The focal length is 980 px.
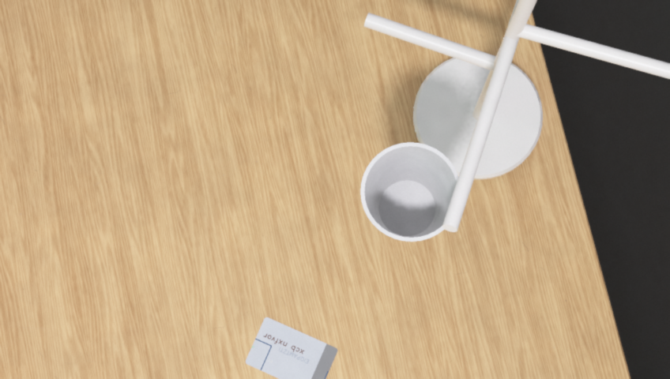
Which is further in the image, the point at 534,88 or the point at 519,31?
the point at 534,88

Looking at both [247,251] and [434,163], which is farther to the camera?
[247,251]

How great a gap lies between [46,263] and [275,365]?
276mm

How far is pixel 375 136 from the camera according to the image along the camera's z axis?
108.7 cm

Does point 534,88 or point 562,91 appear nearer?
point 534,88

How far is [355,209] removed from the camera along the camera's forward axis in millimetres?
1074

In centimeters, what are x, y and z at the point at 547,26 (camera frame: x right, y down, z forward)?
(41.7, -32.1, 193.4)

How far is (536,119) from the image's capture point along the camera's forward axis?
107.0cm

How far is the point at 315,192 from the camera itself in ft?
3.54

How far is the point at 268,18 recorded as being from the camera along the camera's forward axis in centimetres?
111.5

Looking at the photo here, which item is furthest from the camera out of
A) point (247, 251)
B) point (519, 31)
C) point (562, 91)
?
point (562, 91)

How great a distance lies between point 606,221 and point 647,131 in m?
0.37

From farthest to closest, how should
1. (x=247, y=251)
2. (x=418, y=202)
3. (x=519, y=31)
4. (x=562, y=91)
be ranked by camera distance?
(x=562, y=91), (x=247, y=251), (x=418, y=202), (x=519, y=31)

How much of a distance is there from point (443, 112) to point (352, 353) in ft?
0.91

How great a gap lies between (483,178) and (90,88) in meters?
0.45

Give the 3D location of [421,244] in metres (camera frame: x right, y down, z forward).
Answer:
(0.094, 0.059, 1.065)

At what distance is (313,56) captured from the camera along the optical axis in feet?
3.63

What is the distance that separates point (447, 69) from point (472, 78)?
1.17 inches

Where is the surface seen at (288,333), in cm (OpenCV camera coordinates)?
(-4.9, 15.4, 105.3)

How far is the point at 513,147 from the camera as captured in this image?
106.5 cm

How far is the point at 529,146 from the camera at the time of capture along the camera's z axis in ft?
3.49

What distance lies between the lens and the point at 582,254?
1057 mm

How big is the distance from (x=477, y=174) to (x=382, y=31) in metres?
0.24
